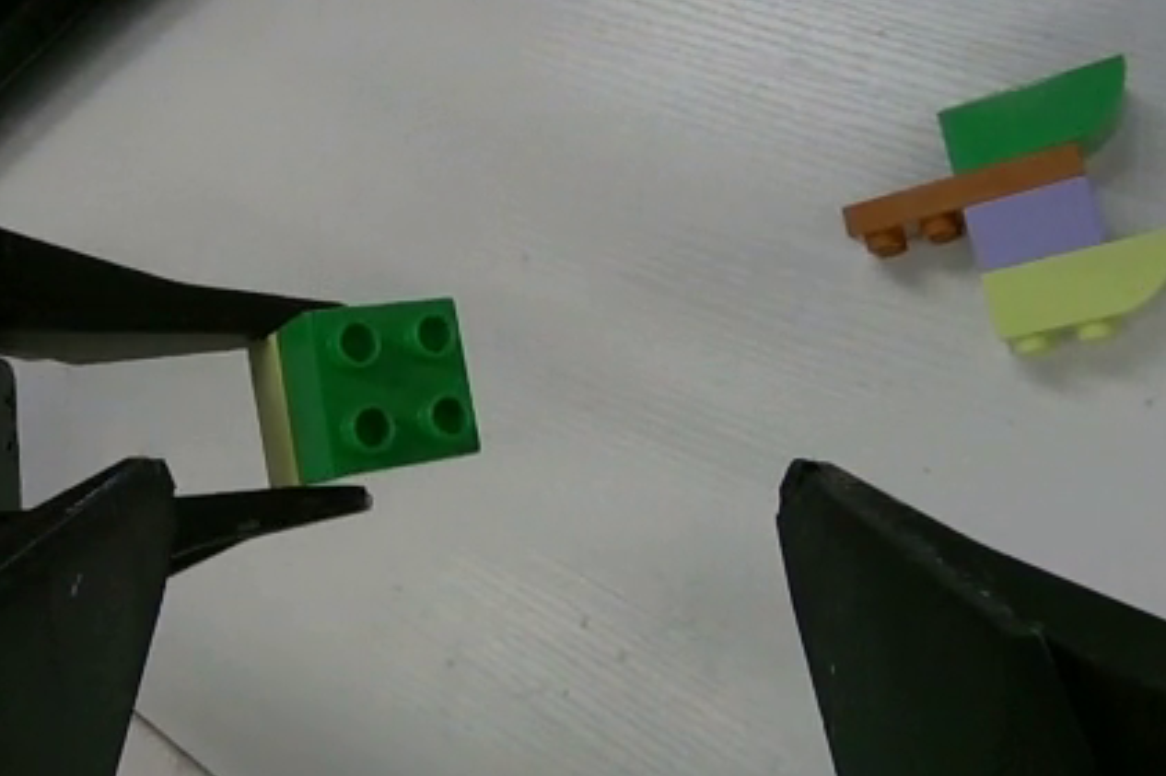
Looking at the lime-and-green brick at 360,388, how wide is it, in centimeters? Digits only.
3

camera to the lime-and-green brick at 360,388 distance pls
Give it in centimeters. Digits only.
20

